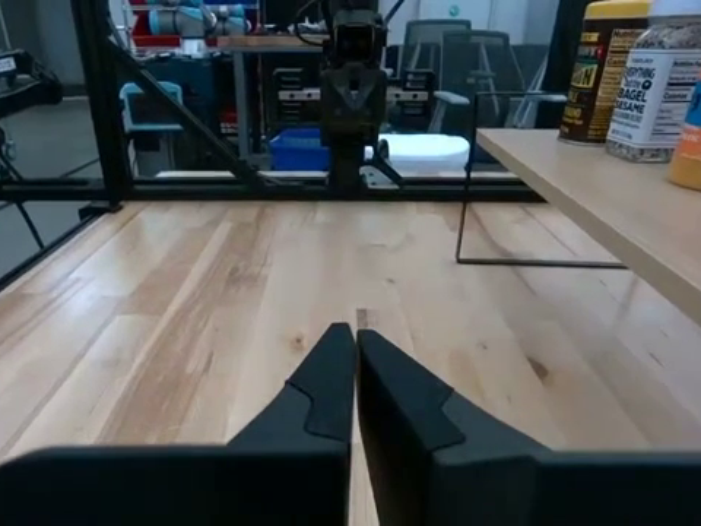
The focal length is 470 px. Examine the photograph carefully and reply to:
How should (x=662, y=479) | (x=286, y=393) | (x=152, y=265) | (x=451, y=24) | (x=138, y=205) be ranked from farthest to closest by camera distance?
(x=451, y=24), (x=138, y=205), (x=152, y=265), (x=286, y=393), (x=662, y=479)

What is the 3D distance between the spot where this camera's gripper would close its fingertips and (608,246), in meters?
0.184

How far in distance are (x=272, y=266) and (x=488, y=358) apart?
0.835 feet

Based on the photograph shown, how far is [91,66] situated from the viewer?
641 mm

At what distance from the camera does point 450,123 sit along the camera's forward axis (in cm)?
276.5

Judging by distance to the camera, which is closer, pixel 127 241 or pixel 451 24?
pixel 127 241

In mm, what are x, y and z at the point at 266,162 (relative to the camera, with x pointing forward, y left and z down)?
(2716, 492, -580)

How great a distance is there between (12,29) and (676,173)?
468.4 cm

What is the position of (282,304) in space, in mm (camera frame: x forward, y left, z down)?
(452, 66, 40)

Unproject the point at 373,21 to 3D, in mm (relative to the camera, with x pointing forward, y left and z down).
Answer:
(525, -24, -267)

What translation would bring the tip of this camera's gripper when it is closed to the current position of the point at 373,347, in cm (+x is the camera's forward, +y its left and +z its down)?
(-1.6, -0.3, -0.3)

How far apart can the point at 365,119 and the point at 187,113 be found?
0.307 meters

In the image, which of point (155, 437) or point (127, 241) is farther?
point (127, 241)

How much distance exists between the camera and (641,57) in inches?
13.82

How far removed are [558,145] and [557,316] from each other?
0.153 m

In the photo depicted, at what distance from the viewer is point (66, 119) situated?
4.968m

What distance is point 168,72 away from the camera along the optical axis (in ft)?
7.948

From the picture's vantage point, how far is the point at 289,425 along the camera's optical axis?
0.062m

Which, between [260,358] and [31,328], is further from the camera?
[31,328]

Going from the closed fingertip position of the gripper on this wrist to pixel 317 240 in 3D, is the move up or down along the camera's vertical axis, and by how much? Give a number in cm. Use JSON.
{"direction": "up", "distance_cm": 4.8}

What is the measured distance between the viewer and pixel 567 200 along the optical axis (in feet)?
0.942

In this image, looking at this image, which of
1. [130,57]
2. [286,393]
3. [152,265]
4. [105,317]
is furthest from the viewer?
[130,57]

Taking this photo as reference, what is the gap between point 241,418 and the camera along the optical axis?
313 millimetres

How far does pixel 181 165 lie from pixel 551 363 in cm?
272.6

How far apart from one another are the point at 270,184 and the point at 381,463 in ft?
2.259

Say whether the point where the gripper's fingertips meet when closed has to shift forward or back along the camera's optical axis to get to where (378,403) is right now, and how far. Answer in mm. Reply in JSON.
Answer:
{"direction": "back", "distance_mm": 28}

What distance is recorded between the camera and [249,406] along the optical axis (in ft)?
1.061
